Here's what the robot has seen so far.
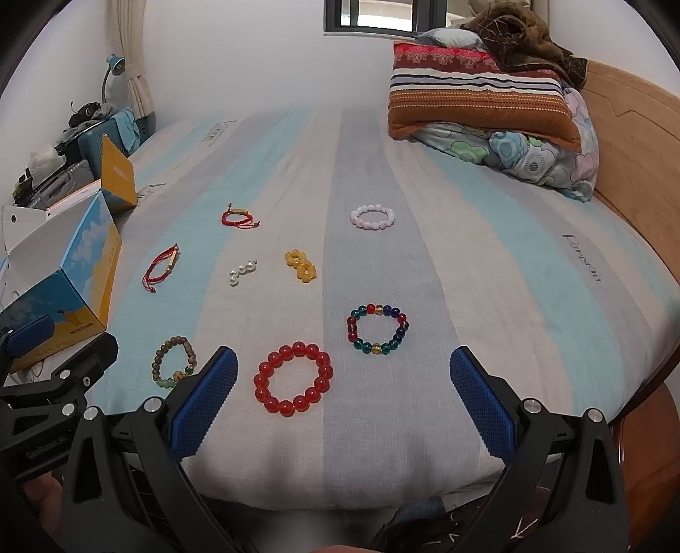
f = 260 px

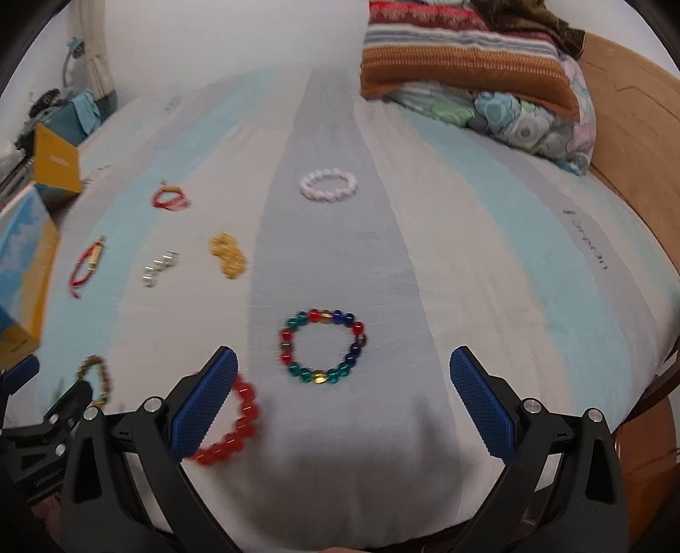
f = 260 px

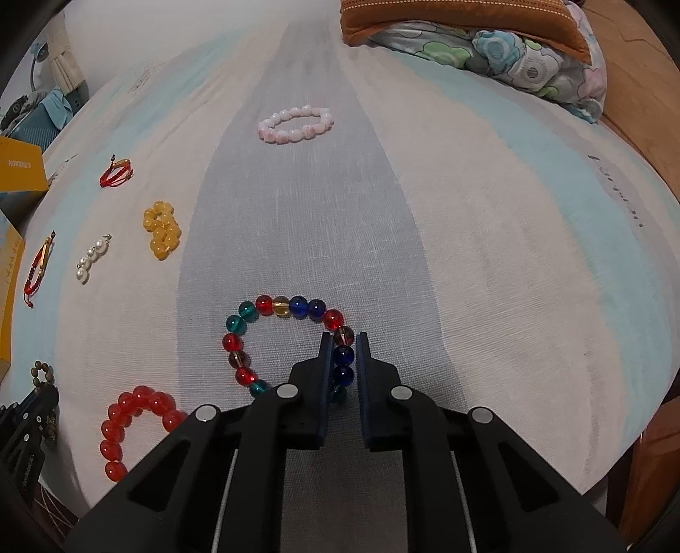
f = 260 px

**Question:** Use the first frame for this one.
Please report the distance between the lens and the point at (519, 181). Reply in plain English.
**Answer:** I'd say 25.4 inches.

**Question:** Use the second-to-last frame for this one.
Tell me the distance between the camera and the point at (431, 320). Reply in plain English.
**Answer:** Depth: 8.2 inches.

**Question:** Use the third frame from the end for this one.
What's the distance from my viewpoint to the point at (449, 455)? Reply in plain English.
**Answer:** Around 6.9 inches.

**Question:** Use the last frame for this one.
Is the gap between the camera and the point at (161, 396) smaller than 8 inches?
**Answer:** yes

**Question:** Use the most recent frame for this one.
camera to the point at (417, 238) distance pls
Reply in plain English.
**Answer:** It's roughly 6.0 inches from the lens.

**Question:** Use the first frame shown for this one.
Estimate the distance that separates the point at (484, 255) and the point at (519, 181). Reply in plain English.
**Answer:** About 20.0 inches, straight-line.

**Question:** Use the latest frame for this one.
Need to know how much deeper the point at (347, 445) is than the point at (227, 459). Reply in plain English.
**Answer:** Looks like 1.6 inches.

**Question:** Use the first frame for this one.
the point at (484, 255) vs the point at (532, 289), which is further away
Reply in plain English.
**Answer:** The point at (484, 255) is further.

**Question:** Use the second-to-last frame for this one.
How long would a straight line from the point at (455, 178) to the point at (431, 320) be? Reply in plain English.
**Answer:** Around 10.8 inches.

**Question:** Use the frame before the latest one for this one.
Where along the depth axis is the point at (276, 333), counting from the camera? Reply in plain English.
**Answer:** It's 7.6 inches away.

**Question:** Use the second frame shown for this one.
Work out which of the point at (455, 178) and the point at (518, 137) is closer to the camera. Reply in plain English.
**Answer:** That would be the point at (455, 178).

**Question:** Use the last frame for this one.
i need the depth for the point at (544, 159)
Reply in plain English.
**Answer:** Estimated at 8.5 inches.

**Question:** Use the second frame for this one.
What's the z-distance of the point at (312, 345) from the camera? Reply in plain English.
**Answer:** Looks like 7.5 inches.

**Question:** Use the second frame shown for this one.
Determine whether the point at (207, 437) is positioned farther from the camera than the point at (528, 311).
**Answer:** no

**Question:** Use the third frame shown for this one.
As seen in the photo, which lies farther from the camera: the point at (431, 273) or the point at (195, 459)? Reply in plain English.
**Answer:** My answer is the point at (431, 273).

